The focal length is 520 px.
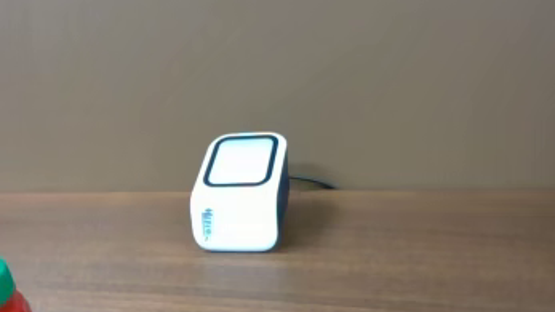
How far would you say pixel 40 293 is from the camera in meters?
0.479

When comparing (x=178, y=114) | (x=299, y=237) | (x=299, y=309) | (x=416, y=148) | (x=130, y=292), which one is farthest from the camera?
(x=178, y=114)

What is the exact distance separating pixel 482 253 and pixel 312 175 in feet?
0.773

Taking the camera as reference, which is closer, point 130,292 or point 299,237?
point 130,292

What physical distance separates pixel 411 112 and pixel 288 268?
0.769ft

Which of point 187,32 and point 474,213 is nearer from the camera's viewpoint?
point 474,213

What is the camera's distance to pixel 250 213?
1.643ft

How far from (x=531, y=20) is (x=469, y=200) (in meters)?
0.192

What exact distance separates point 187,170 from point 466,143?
34.3cm

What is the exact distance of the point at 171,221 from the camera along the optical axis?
60.1cm

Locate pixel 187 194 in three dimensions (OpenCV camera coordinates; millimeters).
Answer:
(-118, 51, 675)

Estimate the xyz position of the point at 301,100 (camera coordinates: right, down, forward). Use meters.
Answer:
(0.027, -0.064, 0.614)

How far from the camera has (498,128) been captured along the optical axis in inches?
22.68

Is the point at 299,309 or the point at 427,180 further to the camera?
the point at 427,180

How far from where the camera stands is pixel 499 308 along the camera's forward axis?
15.55 inches

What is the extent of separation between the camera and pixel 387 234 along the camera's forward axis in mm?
520

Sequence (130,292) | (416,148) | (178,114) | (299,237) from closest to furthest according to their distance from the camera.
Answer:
(130,292) < (299,237) < (416,148) < (178,114)

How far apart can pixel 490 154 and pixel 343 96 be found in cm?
17.6

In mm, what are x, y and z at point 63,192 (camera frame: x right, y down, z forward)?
(-308, 53, 732)

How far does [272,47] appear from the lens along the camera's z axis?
1.963 ft

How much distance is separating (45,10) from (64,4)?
0.029m

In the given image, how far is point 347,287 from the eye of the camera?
44.1 cm

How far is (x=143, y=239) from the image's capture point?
567 mm
